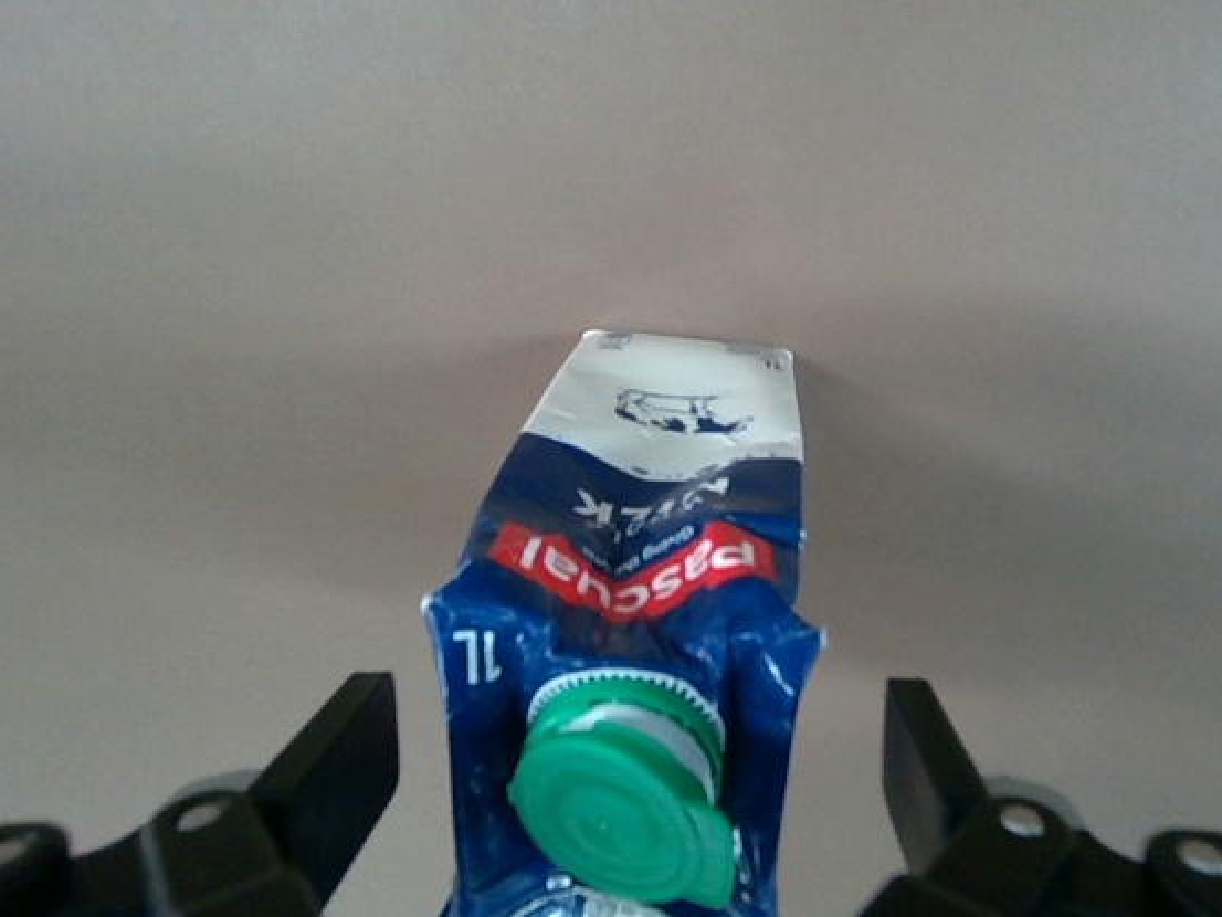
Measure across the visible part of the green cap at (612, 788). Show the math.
Real size ≈ 3.1 cm
Opposite edges: (509, 788), (717, 788)
Apparent size = 717 - 509 = 208 px
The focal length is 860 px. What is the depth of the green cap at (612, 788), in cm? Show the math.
Depth = focal length * real size / apparent size = 860 * 3.1 / 208 = 12.8 cm
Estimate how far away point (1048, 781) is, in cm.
35.3
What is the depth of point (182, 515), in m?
0.337
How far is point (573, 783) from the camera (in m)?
0.123
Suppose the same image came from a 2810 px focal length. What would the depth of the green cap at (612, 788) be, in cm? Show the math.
Depth = focal length * real size / apparent size = 2810 * 3.1 / 208 = 41.9 cm
